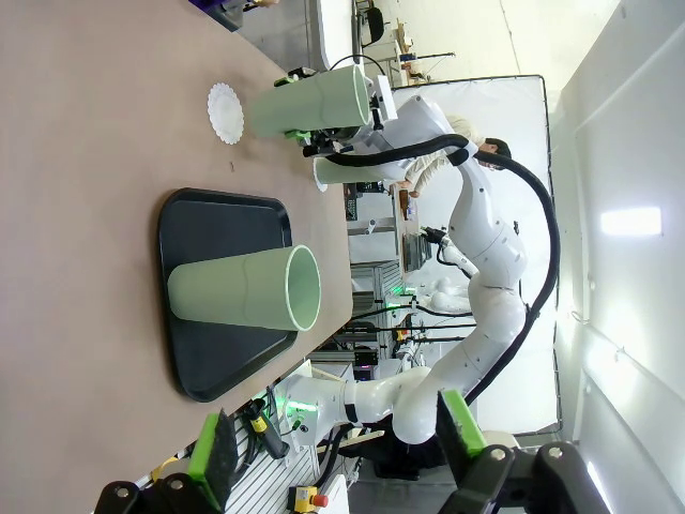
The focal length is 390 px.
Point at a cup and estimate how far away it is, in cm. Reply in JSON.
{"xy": [270, 288], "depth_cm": 35.3}
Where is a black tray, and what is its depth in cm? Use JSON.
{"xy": [203, 225], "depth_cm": 48.8}
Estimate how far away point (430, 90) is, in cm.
319.6
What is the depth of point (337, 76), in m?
0.475
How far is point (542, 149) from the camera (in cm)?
294.8
